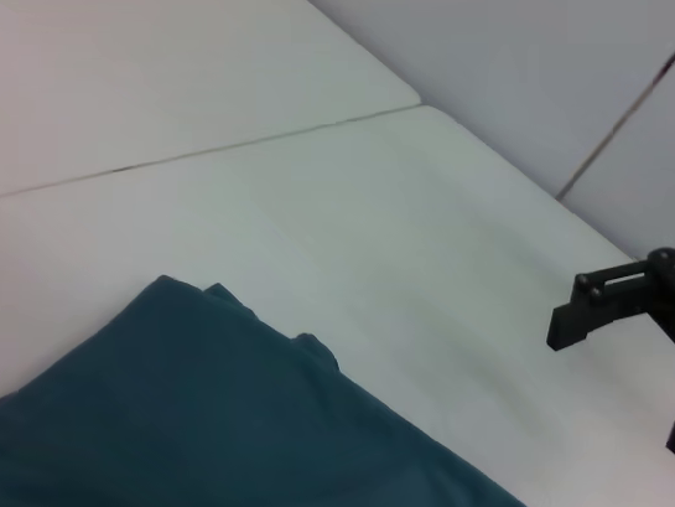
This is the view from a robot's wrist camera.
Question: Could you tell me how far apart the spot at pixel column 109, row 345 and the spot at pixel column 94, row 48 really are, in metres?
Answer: It comes to 0.301 meters.

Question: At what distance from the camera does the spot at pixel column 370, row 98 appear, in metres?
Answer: 0.787 meters from the camera.

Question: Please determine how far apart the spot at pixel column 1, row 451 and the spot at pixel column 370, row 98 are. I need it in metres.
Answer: The distance is about 0.568 meters.

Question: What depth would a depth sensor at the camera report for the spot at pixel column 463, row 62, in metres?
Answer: The camera is 0.850 meters from the spot at pixel column 463, row 62.

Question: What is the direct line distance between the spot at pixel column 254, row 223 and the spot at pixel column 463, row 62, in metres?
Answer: It's about 0.437 meters.

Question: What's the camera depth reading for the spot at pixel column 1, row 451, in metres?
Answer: I'd estimate 0.300 meters.

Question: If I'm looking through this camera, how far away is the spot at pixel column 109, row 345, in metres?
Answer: Maybe 0.366 meters.

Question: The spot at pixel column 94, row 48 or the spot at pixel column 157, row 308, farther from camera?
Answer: The spot at pixel column 94, row 48.

